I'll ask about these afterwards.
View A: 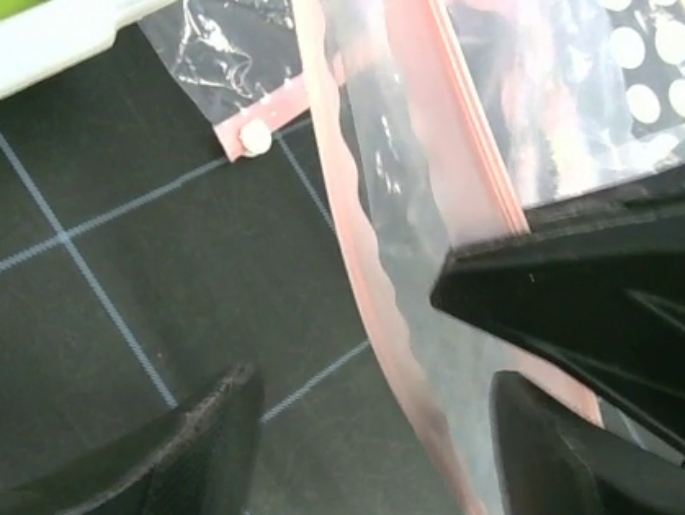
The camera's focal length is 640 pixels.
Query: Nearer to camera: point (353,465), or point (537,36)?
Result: Point (353,465).
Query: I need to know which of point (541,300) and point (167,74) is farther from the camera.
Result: Point (167,74).
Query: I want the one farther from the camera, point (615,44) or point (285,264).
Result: Point (615,44).
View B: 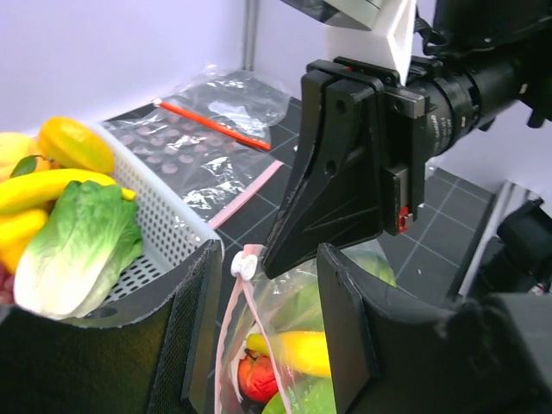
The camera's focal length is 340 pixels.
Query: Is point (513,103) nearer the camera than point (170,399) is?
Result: No.
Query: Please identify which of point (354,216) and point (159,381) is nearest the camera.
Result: Point (159,381).
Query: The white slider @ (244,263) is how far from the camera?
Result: ~7.8 in.
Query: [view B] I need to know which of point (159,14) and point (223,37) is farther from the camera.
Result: Point (223,37).
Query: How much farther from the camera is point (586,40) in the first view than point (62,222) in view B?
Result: 2.3 in.
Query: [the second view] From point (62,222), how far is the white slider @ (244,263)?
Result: ~10.6 in.
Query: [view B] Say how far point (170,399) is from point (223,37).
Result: ~36.5 in.
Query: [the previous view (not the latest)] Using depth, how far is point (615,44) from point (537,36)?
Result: ~2.8 in.
